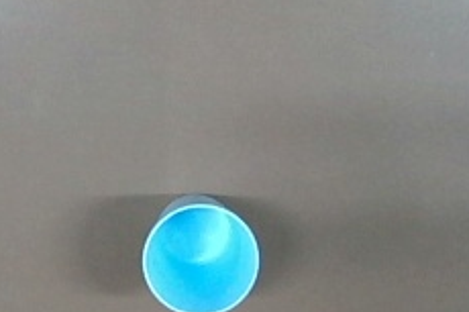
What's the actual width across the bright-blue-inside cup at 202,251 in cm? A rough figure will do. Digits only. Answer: 8
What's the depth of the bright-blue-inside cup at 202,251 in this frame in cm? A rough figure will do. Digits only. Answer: 60
